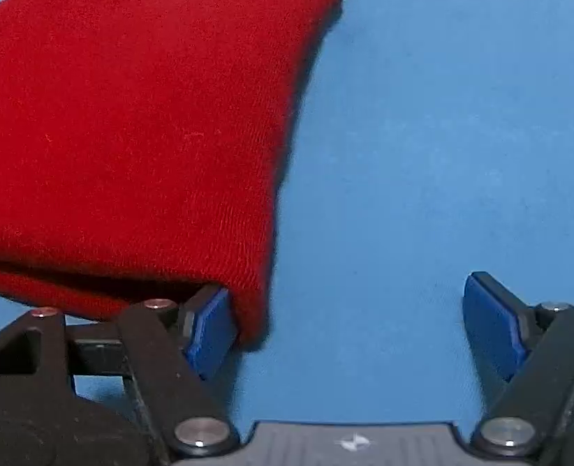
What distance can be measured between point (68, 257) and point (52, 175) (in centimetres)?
3.3

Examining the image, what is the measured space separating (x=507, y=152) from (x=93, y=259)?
13.6 cm

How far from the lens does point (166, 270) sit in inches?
4.80

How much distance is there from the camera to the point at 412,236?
5.72 inches

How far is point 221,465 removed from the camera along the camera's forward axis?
5.7 cm

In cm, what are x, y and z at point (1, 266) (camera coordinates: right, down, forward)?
(-8.4, 1.2, 13.6)

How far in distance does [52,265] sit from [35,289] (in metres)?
0.012

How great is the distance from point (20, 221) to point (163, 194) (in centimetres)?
4.2

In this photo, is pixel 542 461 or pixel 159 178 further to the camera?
pixel 159 178

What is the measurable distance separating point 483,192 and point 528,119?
56mm

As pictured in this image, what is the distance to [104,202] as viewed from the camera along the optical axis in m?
0.135

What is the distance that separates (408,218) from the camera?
149 millimetres

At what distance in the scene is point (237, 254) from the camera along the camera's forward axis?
127mm

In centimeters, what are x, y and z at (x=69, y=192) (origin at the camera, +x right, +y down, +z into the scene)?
(-6.2, -1.0, 13.9)

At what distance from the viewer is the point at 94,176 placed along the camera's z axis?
0.470ft

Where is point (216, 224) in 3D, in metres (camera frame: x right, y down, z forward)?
(-0.018, -0.002, 0.133)

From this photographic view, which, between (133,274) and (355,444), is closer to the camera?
(355,444)

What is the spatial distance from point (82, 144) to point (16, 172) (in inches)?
1.01

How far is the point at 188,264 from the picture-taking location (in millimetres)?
123

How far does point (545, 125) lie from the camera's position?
18.0 cm

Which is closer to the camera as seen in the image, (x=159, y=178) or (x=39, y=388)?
(x=39, y=388)
